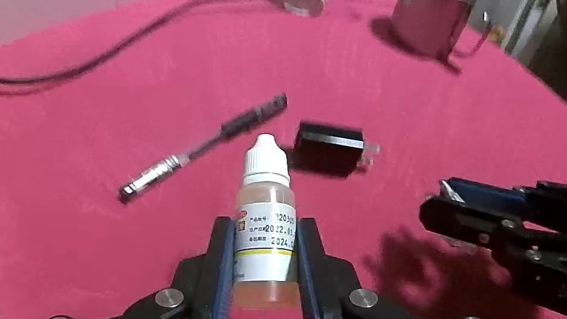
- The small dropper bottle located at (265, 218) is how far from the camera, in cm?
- About 11cm.
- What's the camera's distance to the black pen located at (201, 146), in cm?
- Roughly 24cm.
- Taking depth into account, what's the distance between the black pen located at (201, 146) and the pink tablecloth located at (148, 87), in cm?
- Roughly 8cm.
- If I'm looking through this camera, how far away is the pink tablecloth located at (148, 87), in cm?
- Looks like 28cm.
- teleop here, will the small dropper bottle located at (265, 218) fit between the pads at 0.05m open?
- yes
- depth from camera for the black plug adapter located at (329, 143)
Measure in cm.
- It's about 23cm away.
